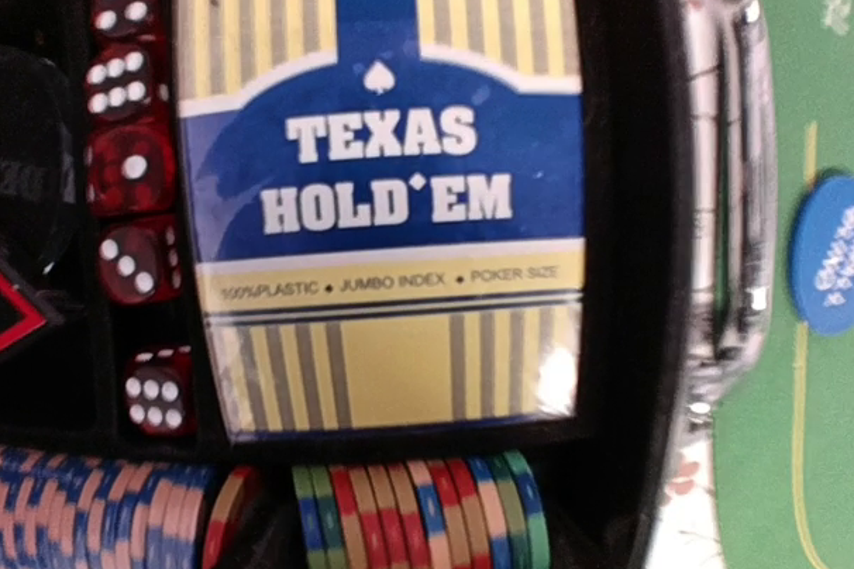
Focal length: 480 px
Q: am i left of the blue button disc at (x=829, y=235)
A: Yes.
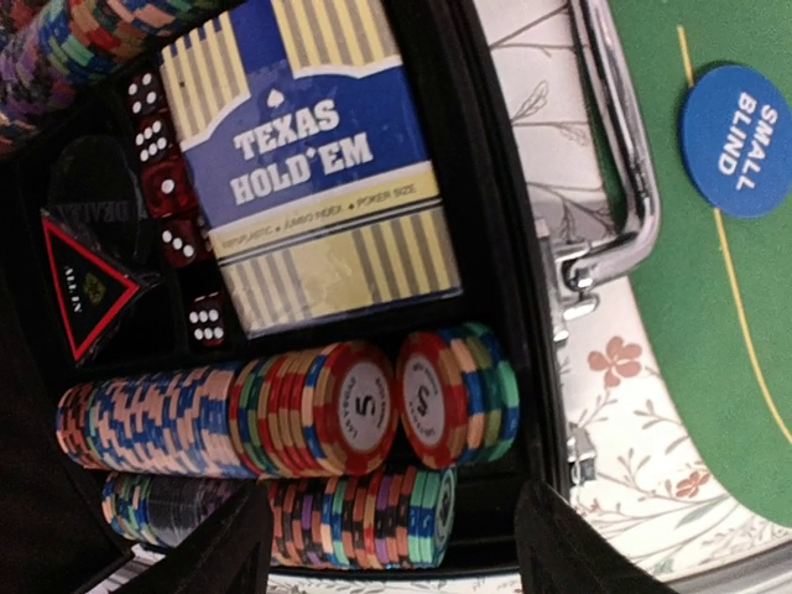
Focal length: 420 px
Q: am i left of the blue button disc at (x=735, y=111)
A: Yes.
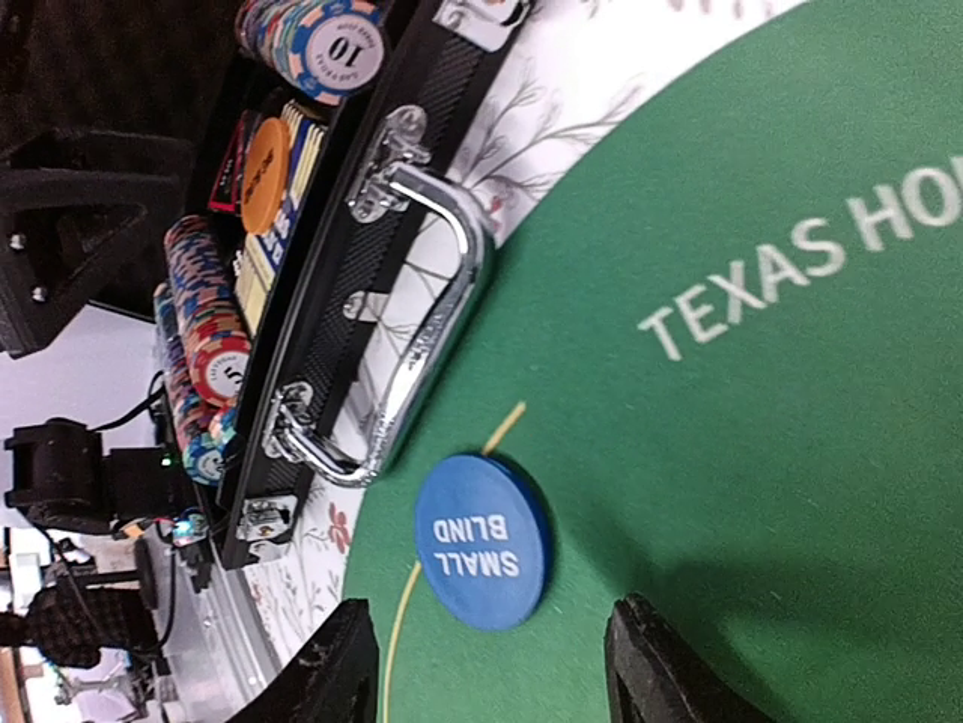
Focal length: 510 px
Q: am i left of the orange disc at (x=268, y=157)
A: No.
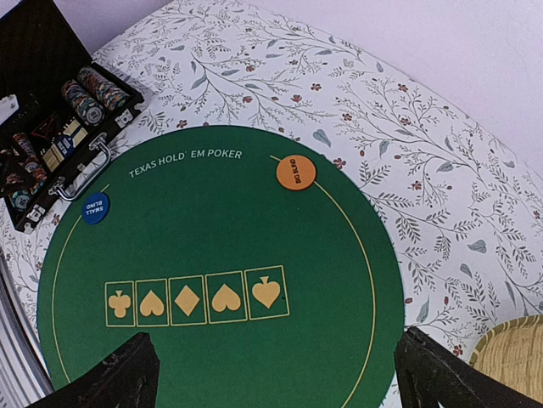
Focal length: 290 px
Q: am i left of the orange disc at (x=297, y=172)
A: Yes.
